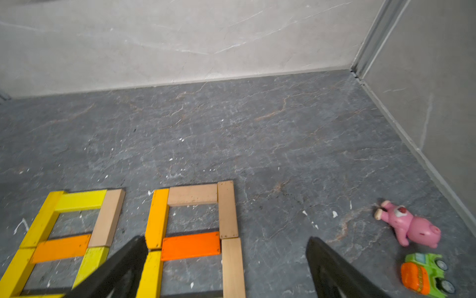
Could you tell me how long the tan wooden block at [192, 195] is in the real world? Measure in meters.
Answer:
0.088
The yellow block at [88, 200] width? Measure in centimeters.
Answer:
3.4
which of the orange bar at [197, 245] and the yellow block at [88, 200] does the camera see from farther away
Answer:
yellow block
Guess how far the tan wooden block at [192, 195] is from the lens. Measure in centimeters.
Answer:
29.9
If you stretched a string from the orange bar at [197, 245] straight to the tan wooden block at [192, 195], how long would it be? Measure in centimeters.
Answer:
7.8
